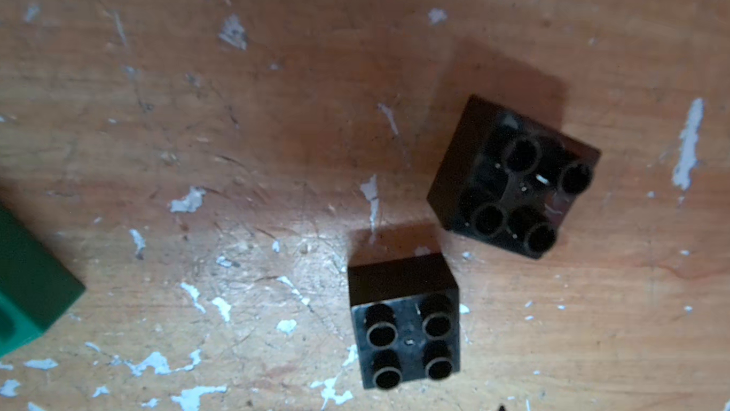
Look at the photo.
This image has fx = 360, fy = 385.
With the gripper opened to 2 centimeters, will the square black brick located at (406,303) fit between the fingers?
No
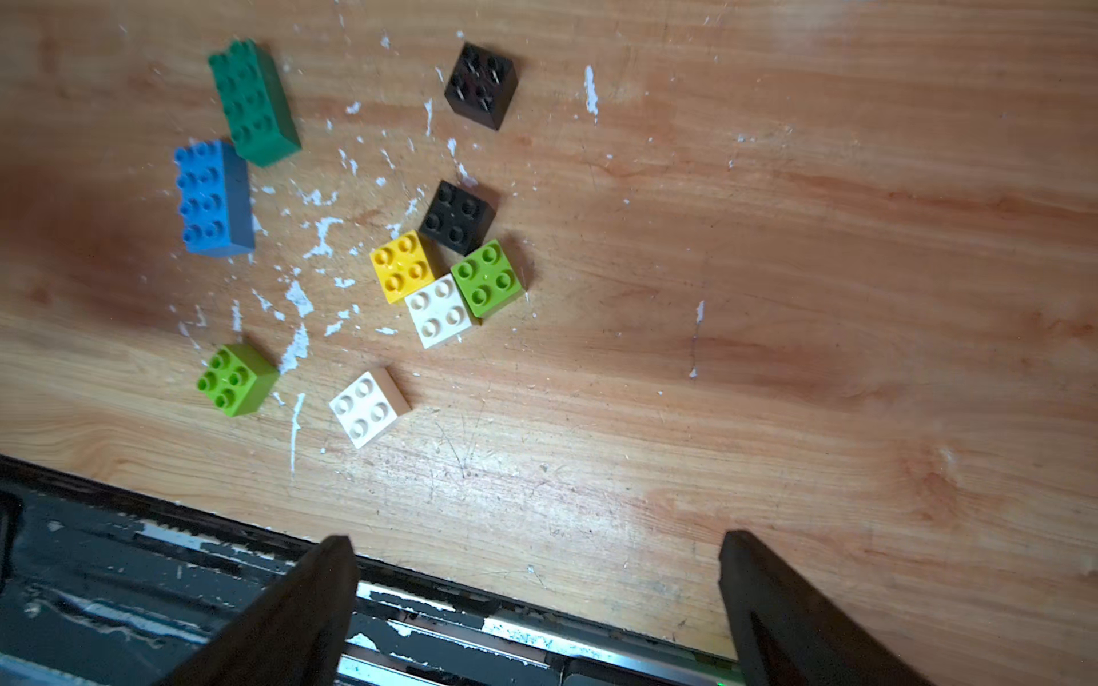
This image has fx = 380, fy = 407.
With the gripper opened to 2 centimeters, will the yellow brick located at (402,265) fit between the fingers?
No
